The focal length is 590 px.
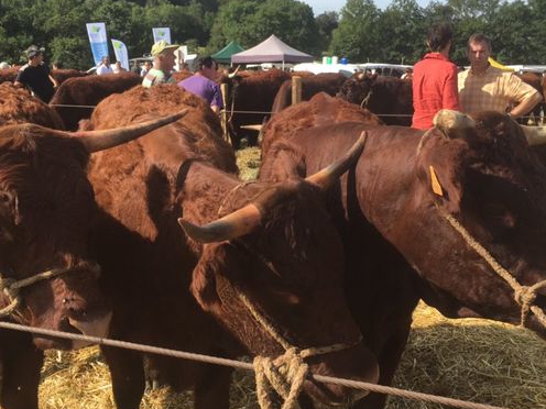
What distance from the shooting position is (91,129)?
4295 millimetres

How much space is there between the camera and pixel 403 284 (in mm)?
2838

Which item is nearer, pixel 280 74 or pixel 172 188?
pixel 172 188

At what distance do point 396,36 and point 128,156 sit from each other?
7492 centimetres

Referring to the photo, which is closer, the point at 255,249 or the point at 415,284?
the point at 255,249

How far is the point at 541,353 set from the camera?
176 inches

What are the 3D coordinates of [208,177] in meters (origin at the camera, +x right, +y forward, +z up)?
(-0.30, 2.77, 0.13)

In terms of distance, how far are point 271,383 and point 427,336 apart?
2.91 m

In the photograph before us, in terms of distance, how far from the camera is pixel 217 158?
343 cm

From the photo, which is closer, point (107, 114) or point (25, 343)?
point (25, 343)

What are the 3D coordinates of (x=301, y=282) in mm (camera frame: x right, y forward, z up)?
(106, 2218, -294)

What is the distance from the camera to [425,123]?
14.8ft

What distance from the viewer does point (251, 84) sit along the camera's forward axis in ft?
51.1

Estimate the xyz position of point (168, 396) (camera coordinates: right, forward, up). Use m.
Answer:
(-0.73, 4.10, -1.34)

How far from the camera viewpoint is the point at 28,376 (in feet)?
10.2

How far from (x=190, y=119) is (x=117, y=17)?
62891mm

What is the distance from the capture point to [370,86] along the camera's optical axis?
13.7 m

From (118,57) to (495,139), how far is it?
74.5 ft

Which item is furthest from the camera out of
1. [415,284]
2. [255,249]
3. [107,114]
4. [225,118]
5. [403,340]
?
[225,118]

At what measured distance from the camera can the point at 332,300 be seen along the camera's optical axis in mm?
2308

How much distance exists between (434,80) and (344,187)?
189cm

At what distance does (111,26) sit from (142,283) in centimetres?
6203

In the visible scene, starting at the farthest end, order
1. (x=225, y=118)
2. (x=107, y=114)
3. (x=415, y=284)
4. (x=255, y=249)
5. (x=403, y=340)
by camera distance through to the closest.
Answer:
(x=225, y=118)
(x=107, y=114)
(x=403, y=340)
(x=415, y=284)
(x=255, y=249)
